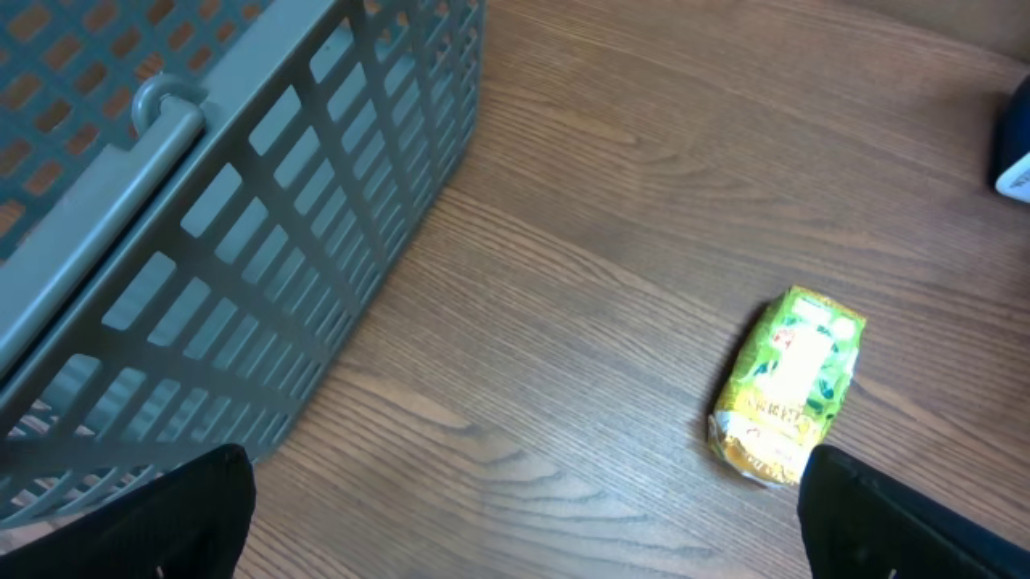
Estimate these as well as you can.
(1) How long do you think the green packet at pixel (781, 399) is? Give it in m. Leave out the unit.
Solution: 0.138
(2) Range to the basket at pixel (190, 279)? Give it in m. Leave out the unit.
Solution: 0.178
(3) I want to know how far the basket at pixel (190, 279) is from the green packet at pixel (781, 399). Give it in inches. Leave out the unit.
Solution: 13.5
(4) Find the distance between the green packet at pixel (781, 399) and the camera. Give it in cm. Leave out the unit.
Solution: 34.6
